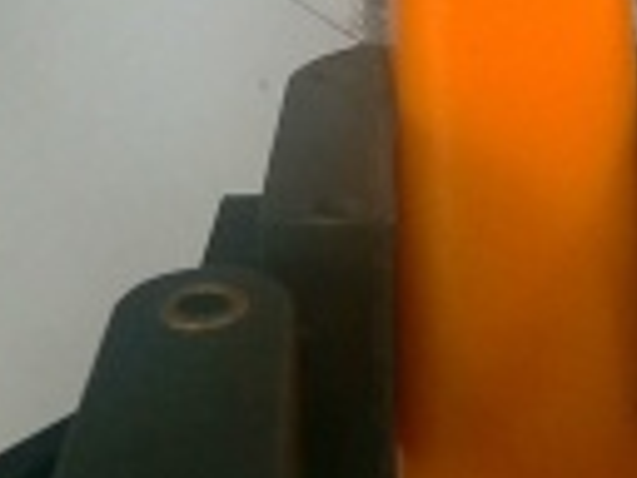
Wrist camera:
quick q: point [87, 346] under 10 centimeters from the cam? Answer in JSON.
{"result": false}

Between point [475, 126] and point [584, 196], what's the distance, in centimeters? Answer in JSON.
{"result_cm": 1.1}

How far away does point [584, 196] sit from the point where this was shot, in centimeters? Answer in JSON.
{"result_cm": 8.6}

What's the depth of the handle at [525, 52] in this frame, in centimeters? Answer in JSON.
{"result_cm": 7.9}

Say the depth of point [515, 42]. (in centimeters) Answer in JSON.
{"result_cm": 7.8}

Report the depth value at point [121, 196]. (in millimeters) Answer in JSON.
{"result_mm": 244}

